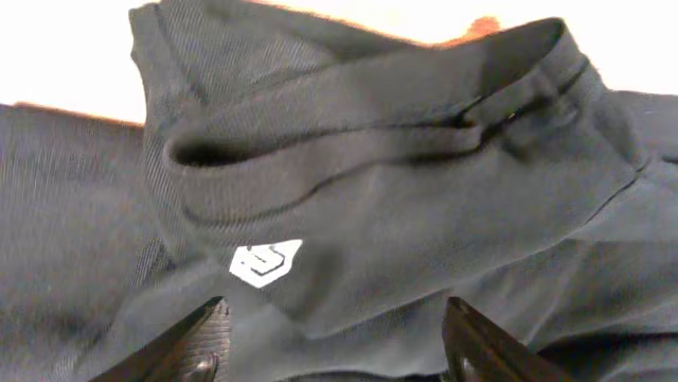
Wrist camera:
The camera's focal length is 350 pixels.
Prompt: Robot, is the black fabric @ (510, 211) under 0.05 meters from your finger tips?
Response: no

